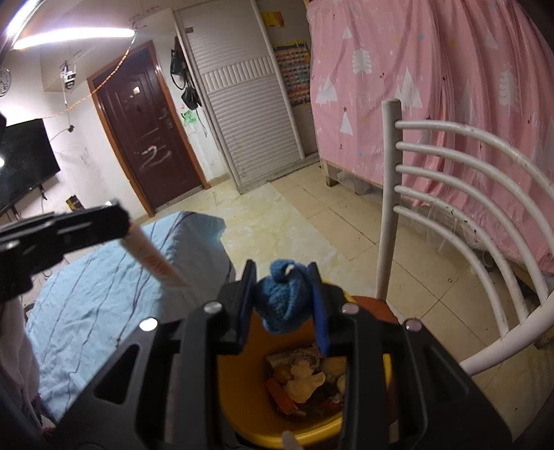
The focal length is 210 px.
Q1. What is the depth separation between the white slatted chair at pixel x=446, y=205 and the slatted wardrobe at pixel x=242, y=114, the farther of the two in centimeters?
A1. ~154 cm

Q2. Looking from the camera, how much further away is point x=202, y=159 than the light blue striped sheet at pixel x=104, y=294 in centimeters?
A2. ~217 cm

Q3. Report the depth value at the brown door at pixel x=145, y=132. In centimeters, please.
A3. ~199 cm

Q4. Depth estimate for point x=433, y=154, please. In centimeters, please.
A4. ~22 cm

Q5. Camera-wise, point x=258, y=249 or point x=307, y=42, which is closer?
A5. Point x=258, y=249

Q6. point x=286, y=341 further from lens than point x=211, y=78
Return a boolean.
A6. False

